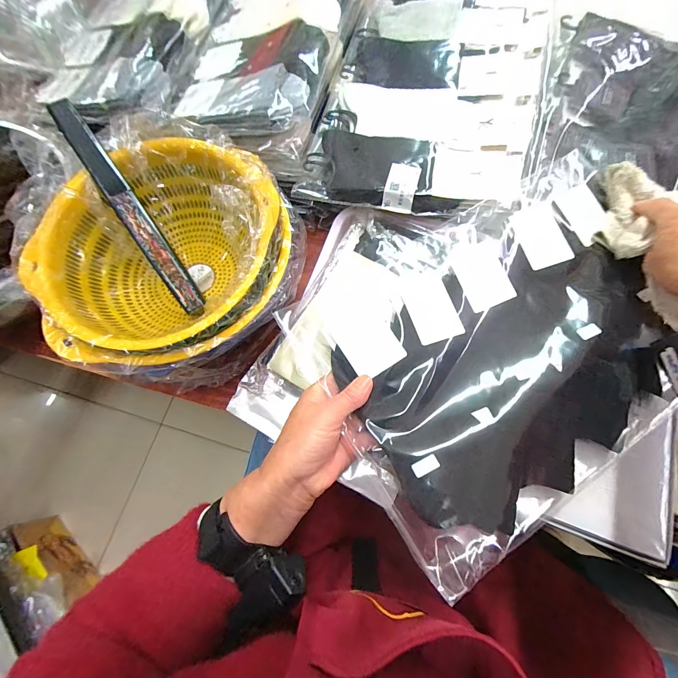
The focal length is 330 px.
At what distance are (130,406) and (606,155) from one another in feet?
3.75

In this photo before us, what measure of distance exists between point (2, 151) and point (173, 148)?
303mm

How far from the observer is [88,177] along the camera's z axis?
1.263ft

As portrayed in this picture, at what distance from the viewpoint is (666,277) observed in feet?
0.91

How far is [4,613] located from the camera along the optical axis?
670 mm

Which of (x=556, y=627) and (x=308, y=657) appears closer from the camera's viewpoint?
(x=308, y=657)

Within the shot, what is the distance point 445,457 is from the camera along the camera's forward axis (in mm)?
281

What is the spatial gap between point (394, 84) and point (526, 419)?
1.480 feet

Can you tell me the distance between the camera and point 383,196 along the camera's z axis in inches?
15.43

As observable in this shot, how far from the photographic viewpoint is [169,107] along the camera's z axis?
438 mm

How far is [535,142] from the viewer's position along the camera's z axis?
0.41 meters

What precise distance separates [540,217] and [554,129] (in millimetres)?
157

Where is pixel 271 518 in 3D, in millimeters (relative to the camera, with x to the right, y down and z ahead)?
(-53, 142, 260)

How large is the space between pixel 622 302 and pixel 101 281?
1.923 ft

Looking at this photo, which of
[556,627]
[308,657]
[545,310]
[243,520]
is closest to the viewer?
[308,657]

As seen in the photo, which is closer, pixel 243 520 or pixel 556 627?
pixel 243 520

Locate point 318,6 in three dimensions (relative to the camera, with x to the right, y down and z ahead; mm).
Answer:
(-28, -457, 452)

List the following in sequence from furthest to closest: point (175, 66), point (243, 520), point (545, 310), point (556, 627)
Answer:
point (175, 66)
point (556, 627)
point (545, 310)
point (243, 520)

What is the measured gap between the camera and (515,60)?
0.44m

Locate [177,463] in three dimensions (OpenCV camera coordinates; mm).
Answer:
(-456, 351, 927)

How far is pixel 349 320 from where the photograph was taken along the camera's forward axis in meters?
0.33

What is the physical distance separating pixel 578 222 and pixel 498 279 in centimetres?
11.7
